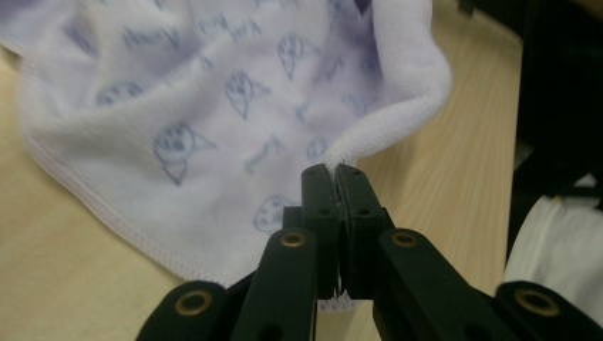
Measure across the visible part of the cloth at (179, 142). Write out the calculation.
Real size ≈ 13.2 cm
Edges: (26, 142), (394, 142)
Size in pixels = 394 − 26 = 368 px
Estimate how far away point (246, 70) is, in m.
0.17
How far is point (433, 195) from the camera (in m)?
0.18
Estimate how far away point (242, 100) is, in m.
0.16
